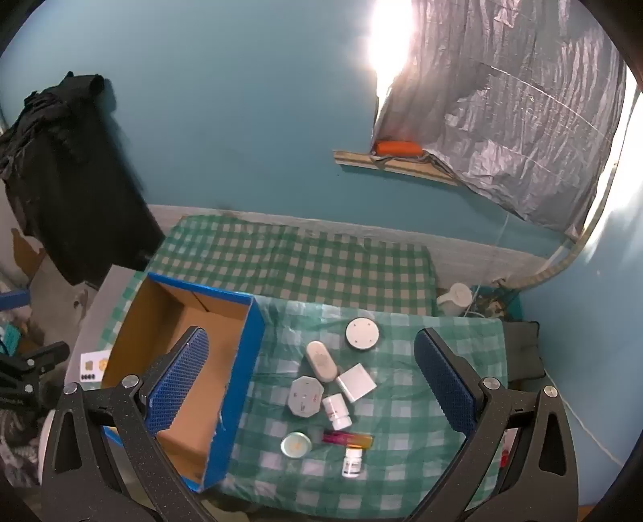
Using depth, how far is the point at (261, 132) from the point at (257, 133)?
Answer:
17 millimetres
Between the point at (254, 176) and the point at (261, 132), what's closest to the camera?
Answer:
The point at (261, 132)
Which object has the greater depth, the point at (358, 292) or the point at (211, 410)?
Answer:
The point at (358, 292)
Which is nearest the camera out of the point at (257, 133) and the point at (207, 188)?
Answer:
The point at (257, 133)
